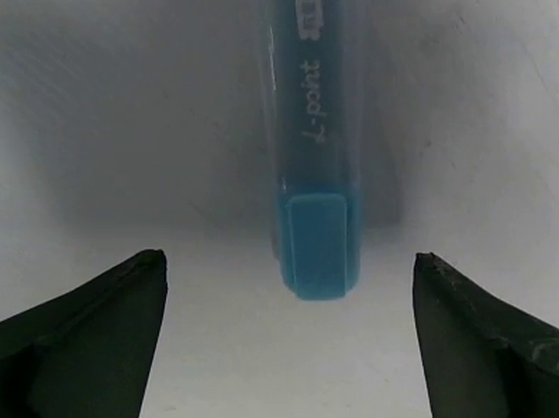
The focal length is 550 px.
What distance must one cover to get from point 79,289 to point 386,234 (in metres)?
0.091

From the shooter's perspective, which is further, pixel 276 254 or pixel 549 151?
pixel 276 254

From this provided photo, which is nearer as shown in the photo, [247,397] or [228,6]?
[228,6]

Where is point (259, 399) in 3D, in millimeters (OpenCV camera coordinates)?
(-8, 81, 237)

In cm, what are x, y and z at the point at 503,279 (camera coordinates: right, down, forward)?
(7.5, 2.3, 18.1)

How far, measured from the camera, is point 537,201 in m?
0.157

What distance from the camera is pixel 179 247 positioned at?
17.4cm

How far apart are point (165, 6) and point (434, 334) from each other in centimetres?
9.3

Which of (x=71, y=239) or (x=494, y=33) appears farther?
(x=71, y=239)

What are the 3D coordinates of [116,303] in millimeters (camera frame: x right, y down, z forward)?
(-33, 19, 114)

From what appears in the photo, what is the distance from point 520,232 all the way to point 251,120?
0.294 ft

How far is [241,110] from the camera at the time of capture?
0.457 ft

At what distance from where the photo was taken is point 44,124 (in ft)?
0.472

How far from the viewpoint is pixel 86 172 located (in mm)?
154

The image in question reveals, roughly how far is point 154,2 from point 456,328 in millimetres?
93

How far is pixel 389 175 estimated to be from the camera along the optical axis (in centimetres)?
15.2

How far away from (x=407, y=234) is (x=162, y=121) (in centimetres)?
7.9

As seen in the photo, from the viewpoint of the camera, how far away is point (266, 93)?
0.126m

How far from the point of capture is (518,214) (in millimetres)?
161

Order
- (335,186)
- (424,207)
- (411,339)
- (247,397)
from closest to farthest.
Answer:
(335,186)
(424,207)
(411,339)
(247,397)

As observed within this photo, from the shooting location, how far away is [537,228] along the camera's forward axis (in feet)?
0.539

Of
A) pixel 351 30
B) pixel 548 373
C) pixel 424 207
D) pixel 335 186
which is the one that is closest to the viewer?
pixel 548 373

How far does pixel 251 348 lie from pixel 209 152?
92 millimetres
